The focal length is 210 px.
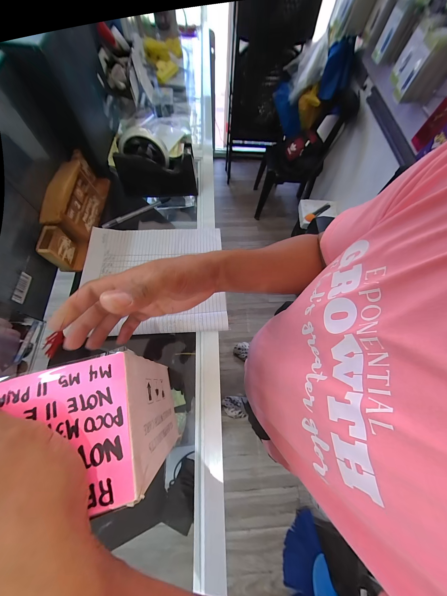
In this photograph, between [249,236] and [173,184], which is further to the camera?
[249,236]

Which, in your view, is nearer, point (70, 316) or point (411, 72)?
point (70, 316)

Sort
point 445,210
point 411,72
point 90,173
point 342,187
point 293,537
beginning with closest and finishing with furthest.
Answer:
point 445,210 → point 90,173 → point 411,72 → point 293,537 → point 342,187

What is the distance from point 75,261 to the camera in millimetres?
365

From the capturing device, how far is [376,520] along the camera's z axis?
14.7cm

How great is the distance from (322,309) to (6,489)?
255 mm

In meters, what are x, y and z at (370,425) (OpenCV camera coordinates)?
(0.109, 0.095, 0.153)

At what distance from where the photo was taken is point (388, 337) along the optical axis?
0.154m

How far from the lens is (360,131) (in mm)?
1199

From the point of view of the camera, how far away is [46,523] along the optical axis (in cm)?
9.6

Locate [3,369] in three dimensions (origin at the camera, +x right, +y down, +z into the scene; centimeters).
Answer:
(-28.9, 9.4, 27.0)

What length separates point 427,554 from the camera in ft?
0.403

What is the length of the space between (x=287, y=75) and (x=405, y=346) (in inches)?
75.17

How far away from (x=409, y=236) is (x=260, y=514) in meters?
1.456

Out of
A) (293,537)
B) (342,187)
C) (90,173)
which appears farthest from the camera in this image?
(342,187)

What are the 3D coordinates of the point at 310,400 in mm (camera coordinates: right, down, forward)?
(89, 105, 210)

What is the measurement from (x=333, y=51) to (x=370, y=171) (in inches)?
30.85

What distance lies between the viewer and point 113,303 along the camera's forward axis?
15.0 centimetres

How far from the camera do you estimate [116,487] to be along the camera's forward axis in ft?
0.430

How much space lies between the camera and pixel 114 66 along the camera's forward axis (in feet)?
1.391

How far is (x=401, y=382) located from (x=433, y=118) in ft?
3.881

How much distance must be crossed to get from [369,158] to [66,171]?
5.082ft

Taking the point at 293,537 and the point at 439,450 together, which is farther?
the point at 293,537
